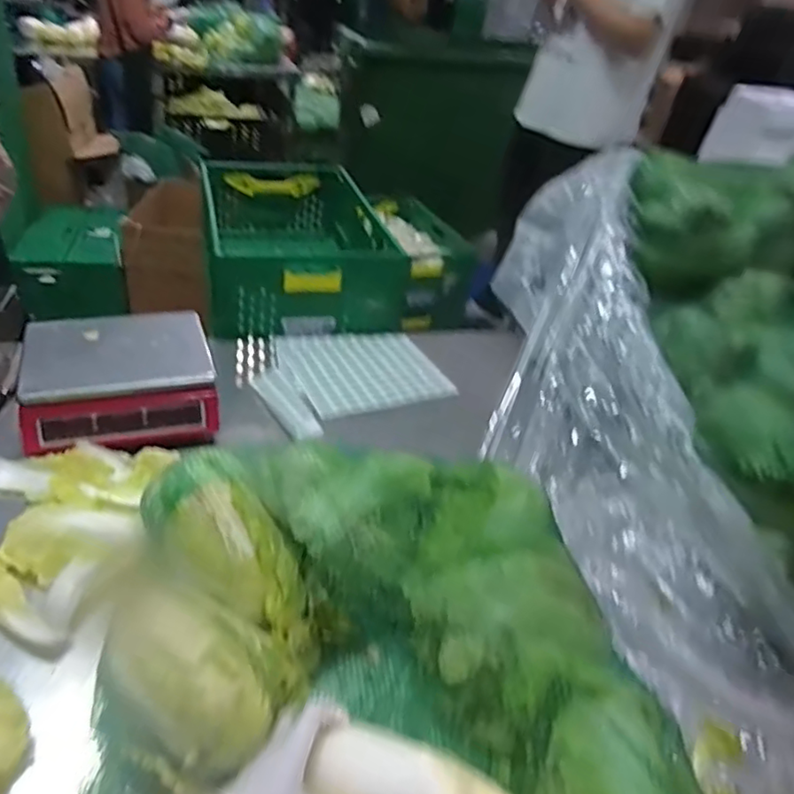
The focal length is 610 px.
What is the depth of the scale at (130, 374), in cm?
100.3
